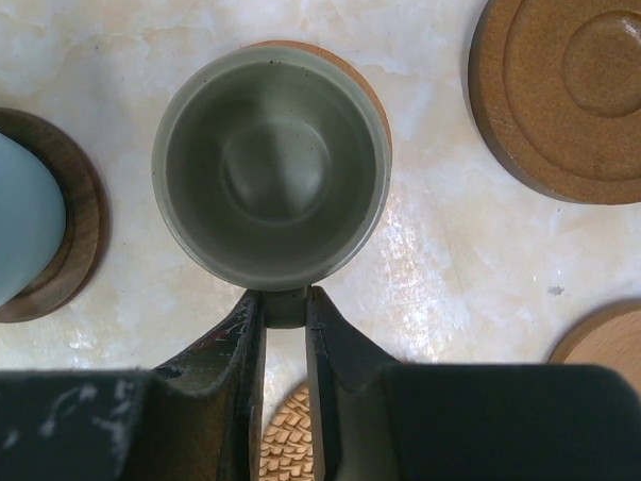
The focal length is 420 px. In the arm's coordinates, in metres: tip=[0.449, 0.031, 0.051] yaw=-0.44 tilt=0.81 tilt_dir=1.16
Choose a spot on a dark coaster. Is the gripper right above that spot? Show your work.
Dark coaster: pixel (81, 248)
Spot straight below the gripper: (290, 296)
Gap right in the picture ≈ -0.087 m
Gap up in the picture ≈ 0.015 m
Picture right, in the arm's axes = (cos(yaw), sin(yaw)) = (cos(-0.44), sin(-0.44)) = (0.905, -0.426)
Picture up, in the arm's axes = (-sin(yaw), cos(yaw)) = (0.426, 0.905)
Move = gap right × picture right + gap up × picture up = -0.087 × (0.905, -0.426) + 0.015 × (0.426, 0.905) = (-0.072, 0.051) m
Target = tip + move = (0.449, 0.031) + (-0.072, 0.051) = (0.377, 0.082) m
Length of the move = √((-0.072)² + 0.051²) = 0.088 m
Lined up (within 0.02 m)? 0.088 ≥ 0.02, so no
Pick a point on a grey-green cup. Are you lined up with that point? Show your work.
Grey-green cup: pixel (274, 167)
Spot straight below the gripper: (290, 296)
Gap right in the picture ≈ -0.004 m
Gap up in the picture ≈ 0.044 m
Picture right, in the arm's axes = (cos(yaw), sin(yaw)) = (cos(-0.44), sin(-0.44)) = (0.905, -0.426)
Picture up, in the arm's axes = (-sin(yaw), cos(yaw)) = (0.426, 0.905)
Move = gap right × picture right + gap up × picture up = -0.004 × (0.905, -0.426) + 0.044 × (0.426, 0.905) = (0.015, 0.042) m
Target = tip + move = (0.449, 0.031) + (0.015, 0.042) = (0.464, 0.073) m
Length of the move = √(0.015² + 0.042²) = 0.045 m
Lined up (within 0.02 m)? 0.045 ≥ 0.02, so no
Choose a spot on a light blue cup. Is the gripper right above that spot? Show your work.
Light blue cup: pixel (3, 226)
Spot straight below the gripper: (290, 296)
Gap right in the picture ≈ -0.086 m
Gap up in the picture ≈ 0.026 m
Picture right, in the arm's axes = (cos(yaw), sin(yaw)) = (cos(-0.44), sin(-0.44)) = (0.905, -0.426)
Picture up, in the arm's axes = (-sin(yaw), cos(yaw)) = (0.426, 0.905)
Move = gap right × picture right + gap up × picture up = -0.086 × (0.905, -0.426) + 0.026 × (0.426, 0.905) = (-0.067, 0.060) m
Target = tip + move = (0.449, 0.031) + (-0.067, 0.060) = (0.382, 0.091) m
Length of the move = √((-0.067)² + 0.060²) = 0.090 m
Lined up (within 0.02 m)? 0.090 ≥ 0.02, so no
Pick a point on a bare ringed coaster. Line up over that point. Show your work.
Bare ringed coaster: pixel (567, 87)
Spot straight below the gripper: (290, 296)
Gap right in the picture ≈ 0.109 m
Gap up in the picture ≈ 0.080 m
Picture right, in the arm's axes = (cos(yaw), sin(yaw)) = (cos(-0.44), sin(-0.44)) = (0.905, -0.426)
Picture up, in the arm's axes = (-sin(yaw), cos(yaw)) = (0.426, 0.905)
Move = gap right × picture right + gap up × picture up = 0.109 × (0.905, -0.426) + 0.080 × (0.426, 0.905) = (0.133, 0.026) m
Target = tip + move = (0.449, 0.031) + (0.133, 0.026) = (0.582, 0.057) m
Length of the move = √(0.133² + 0.026²) = 0.136 m
Lined up already (within 0.02 m)? 0.136 ≥ 0.02, so no
